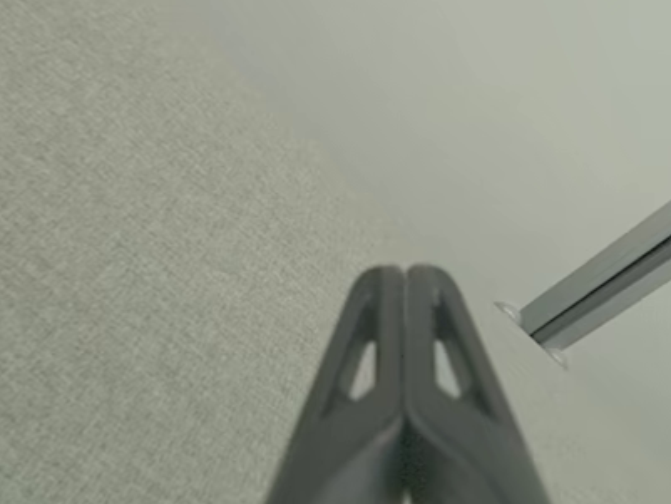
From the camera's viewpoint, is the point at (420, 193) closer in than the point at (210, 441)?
no
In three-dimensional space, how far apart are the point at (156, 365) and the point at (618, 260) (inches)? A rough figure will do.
Roughly 23 in.
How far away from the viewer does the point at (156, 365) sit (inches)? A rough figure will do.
Around 10 in.
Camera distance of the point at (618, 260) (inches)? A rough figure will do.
It's about 29 in away.
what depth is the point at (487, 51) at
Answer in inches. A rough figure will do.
Approximately 27 in.
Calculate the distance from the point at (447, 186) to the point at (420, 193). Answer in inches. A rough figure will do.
The distance is about 1 in.
